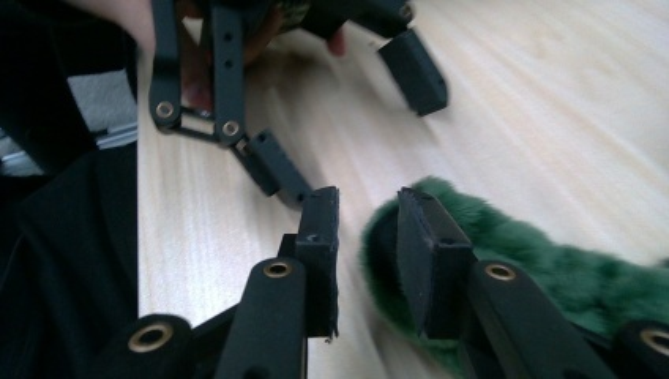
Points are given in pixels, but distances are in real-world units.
* **direct distance the spot at pixel (571, 147)–the spot at pixel (134, 179):** 30.3cm
* **more remote of the spot at pixel (642, 155) and the spot at pixel (134, 179):** the spot at pixel (134, 179)
* **estimated depth of the spot at pixel (500, 87):** 18.8cm
* **the spot at pixel (500, 87) ↔ the spot at pixel (642, 155) distance:** 7.2cm
* **spatial distance the spot at pixel (388, 190) to the spot at pixel (666, 147):** 12.7cm
* **camera depth of the spot at pixel (571, 147):** 16.1cm
* **the spot at pixel (417, 157) distance to camera:** 16.8cm
